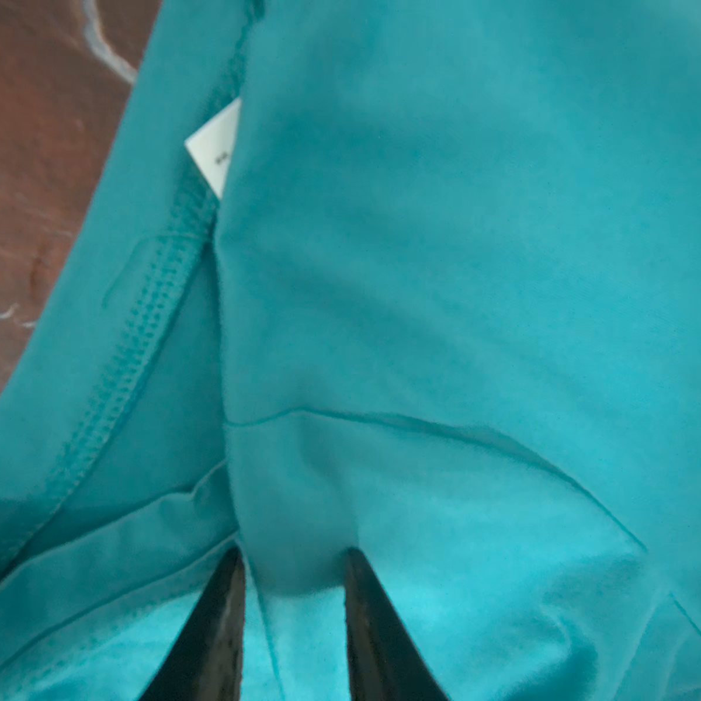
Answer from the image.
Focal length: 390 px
<question>Measuring x from the photo's centre, increasing to the left, is the teal t-shirt at pixel 488,349's horizontal error positive or negative?</question>
<answer>negative</answer>
<question>Which side, right or left, should the arm veer to avoid clipping the teal t-shirt at pixel 488,349?</question>
<answer>left</answer>
